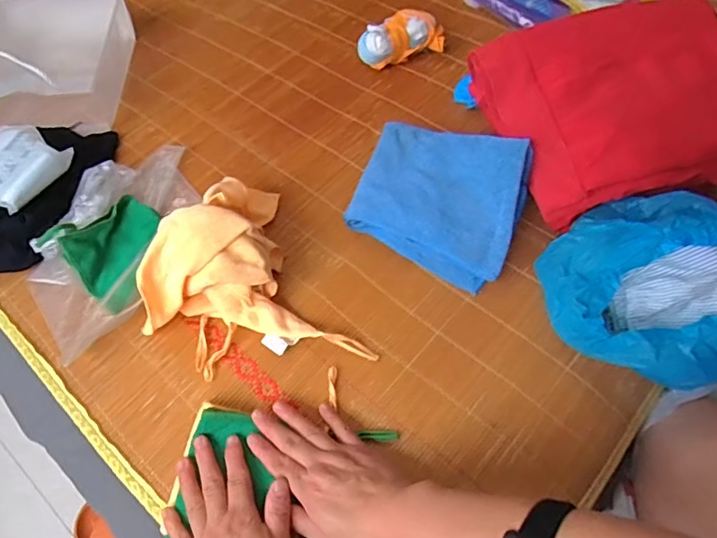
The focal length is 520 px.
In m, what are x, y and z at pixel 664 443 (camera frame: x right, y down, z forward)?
(0.290, 0.168, 0.530)

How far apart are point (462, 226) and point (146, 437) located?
395mm

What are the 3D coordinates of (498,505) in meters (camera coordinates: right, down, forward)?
(0.097, 0.167, 0.374)

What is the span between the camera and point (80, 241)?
55.6 centimetres

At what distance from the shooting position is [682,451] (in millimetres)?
510

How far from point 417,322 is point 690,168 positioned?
30.7cm

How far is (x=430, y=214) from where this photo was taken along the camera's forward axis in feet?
1.916

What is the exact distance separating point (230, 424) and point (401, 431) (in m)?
0.161

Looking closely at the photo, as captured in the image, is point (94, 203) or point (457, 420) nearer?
point (457, 420)

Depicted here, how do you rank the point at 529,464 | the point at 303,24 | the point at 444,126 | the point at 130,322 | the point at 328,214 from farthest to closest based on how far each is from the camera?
the point at 303,24, the point at 444,126, the point at 328,214, the point at 130,322, the point at 529,464

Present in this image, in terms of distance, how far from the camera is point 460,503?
0.384 metres

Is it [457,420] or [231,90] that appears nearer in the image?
[457,420]

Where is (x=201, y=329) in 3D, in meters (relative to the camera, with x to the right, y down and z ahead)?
(-0.168, 0.064, 0.540)

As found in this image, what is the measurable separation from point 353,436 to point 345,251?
0.690 ft

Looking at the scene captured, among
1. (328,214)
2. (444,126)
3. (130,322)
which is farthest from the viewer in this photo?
(444,126)

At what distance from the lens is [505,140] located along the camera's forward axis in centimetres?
60.5

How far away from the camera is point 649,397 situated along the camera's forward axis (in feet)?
1.844

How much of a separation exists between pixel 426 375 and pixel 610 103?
34.0 cm

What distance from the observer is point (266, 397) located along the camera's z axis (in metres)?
0.511

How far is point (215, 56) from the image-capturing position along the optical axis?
2.703 feet

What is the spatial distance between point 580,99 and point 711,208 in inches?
6.52

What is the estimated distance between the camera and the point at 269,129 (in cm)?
71.9
